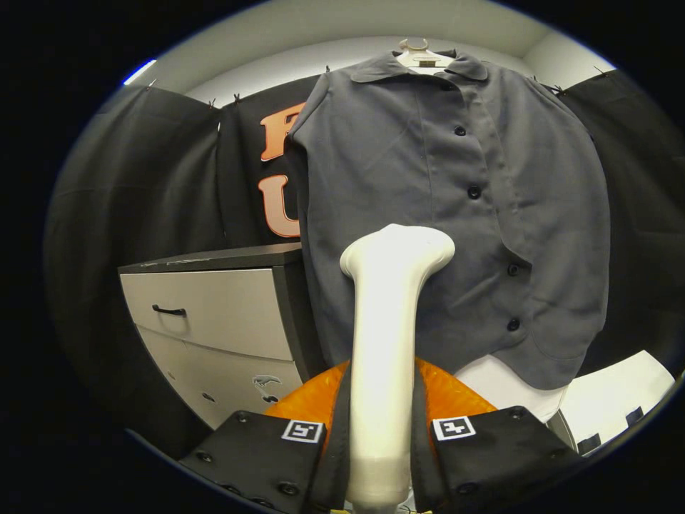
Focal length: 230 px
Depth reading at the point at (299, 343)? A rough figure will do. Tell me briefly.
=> Roughly 29 centimetres from the viewpoint.
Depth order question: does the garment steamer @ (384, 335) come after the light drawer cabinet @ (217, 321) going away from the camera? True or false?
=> false
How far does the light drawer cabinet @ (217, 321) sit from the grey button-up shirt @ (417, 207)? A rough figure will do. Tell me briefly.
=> ~35 centimetres
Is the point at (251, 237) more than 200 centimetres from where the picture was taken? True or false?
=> false
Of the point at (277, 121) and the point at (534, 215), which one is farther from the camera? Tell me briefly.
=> The point at (277, 121) lies farther out.
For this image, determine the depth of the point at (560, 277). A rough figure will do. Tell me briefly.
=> Looks like 19 centimetres.
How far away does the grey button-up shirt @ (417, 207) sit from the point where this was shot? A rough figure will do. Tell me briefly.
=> Depth: 25 centimetres.
